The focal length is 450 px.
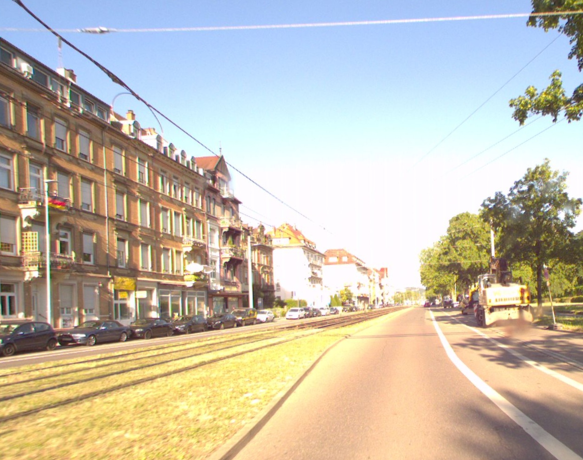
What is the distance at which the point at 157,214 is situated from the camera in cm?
4474

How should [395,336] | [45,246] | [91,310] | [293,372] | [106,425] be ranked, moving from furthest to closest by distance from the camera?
[91,310] → [45,246] → [395,336] → [293,372] → [106,425]

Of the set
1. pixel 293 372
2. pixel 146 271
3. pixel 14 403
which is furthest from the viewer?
pixel 146 271

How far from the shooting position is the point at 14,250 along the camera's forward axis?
30.8 metres

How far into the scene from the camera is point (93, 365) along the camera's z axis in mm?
13954

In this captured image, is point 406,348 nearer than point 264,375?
No

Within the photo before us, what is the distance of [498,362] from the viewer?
10.5 metres

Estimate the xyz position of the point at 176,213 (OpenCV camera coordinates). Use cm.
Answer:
(-1012, -123, 4764)

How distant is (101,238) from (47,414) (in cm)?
3195

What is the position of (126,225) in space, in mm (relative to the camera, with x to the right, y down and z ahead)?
(-12176, -53, 40144)

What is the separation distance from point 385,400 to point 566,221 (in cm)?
2656

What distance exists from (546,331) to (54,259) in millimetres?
29858

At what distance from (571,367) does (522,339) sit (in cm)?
741

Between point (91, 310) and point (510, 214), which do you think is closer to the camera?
point (510, 214)

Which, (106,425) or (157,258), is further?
(157,258)

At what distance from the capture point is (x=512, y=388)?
7.07 meters

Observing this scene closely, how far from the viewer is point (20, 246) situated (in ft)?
102

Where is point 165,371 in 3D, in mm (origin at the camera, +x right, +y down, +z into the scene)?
(-2819, 3303, 11240)

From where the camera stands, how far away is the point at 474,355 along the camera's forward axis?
12188mm

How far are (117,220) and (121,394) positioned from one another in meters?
32.4

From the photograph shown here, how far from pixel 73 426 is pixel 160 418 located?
3.08 feet

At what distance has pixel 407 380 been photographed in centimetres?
859

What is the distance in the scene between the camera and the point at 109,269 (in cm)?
3750
